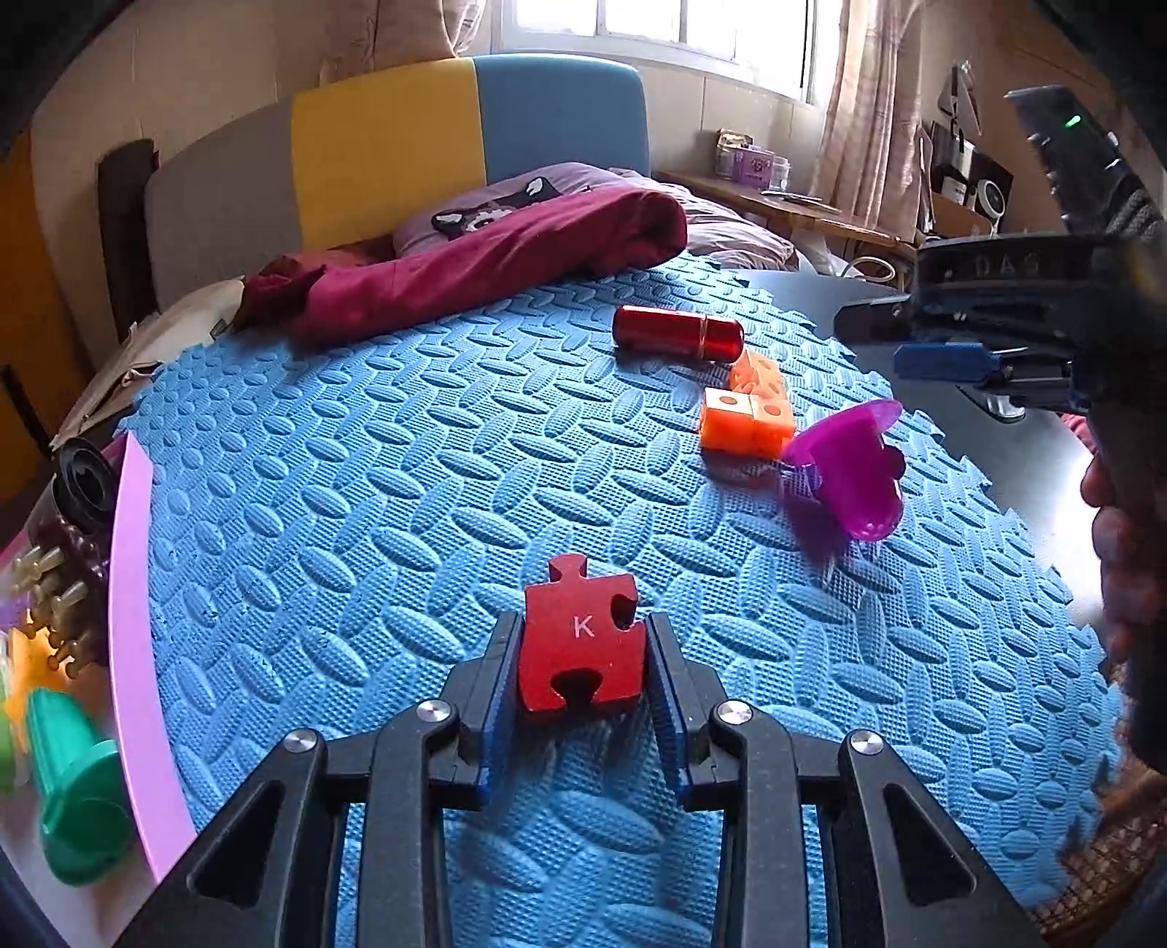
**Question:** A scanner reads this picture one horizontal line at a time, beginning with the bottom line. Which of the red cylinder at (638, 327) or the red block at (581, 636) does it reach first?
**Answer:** The red block

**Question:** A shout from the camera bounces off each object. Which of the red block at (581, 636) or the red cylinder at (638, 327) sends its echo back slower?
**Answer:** The red cylinder

